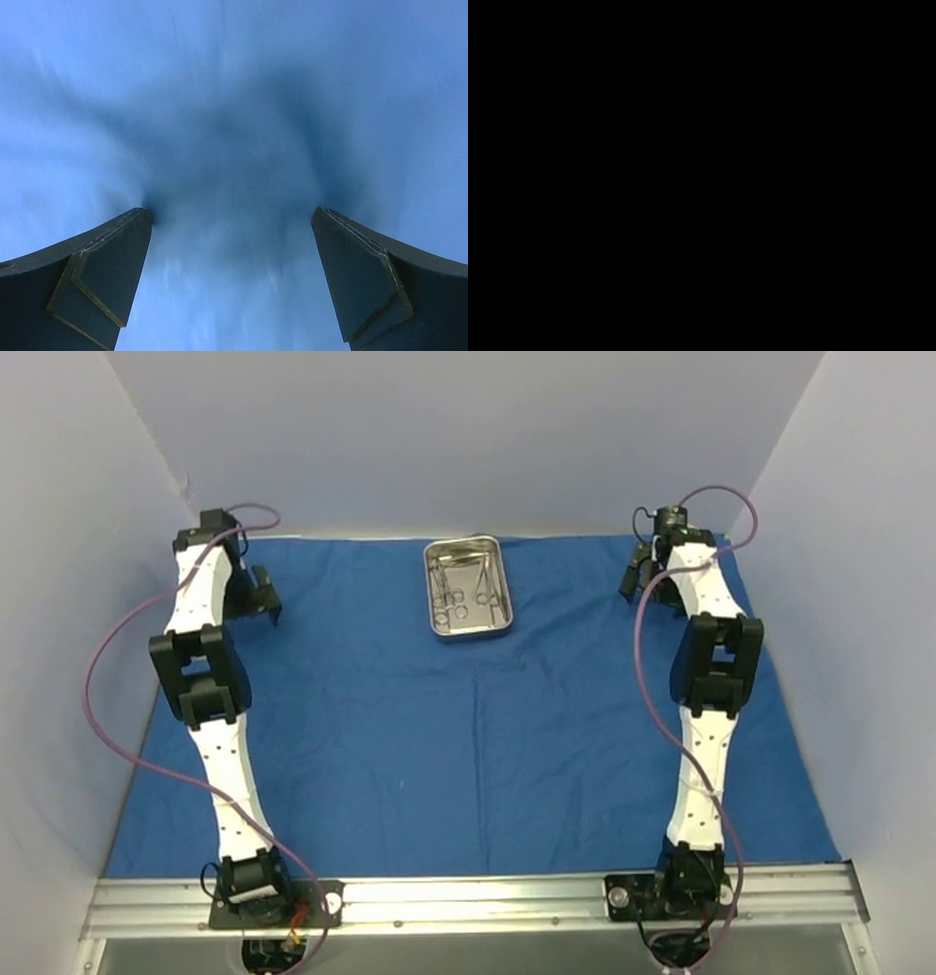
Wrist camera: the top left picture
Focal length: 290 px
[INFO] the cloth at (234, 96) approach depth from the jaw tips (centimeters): 3.5
